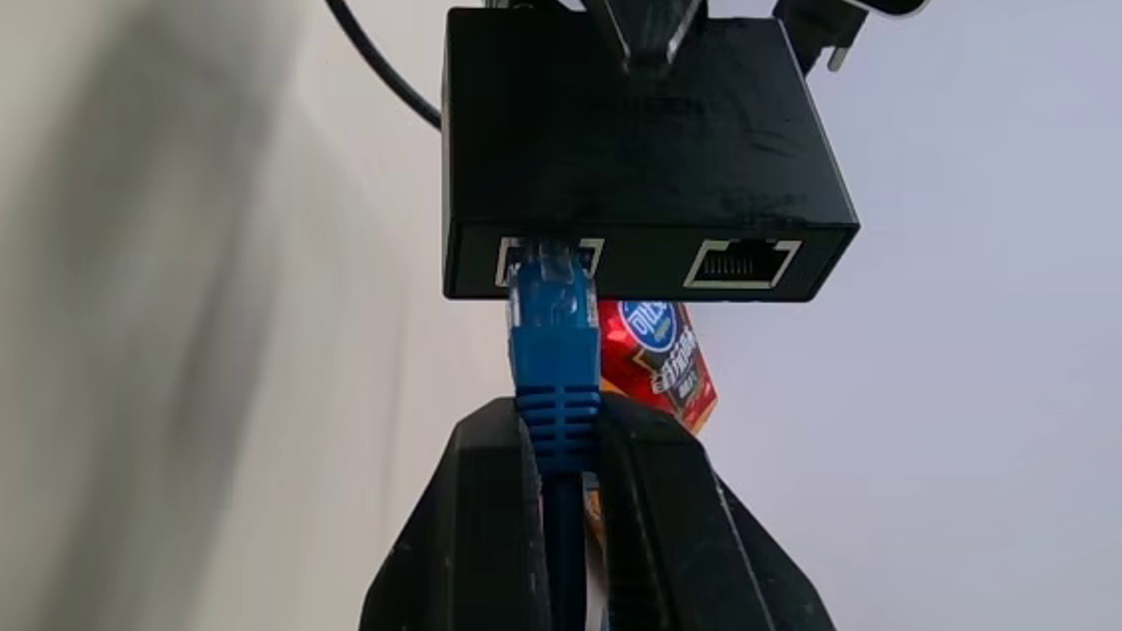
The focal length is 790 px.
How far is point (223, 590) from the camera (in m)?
0.179
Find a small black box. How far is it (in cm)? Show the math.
Location: (693, 180)
Opposite edges: (443, 153), (831, 157)
Size in the image = sqrt((831 - 443)^2 + (157 - 153)^2) = 388 px
Physical size: about 5.7 cm
Depth = focal length * physical size / size in the image = 790 * 5.7 / 388 = 11.6 cm
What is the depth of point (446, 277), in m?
0.117
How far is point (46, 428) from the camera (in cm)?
14.7
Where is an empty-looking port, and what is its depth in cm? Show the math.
Location: (729, 265)
Opposite edges: (693, 262), (789, 265)
Size in the image = sqrt((789 - 693)^2 + (265 - 262)^2) = 96 px
Physical size: about 1.4 cm
Depth = focal length * physical size / size in the image = 790 * 1.4 / 96 = 11.5 cm
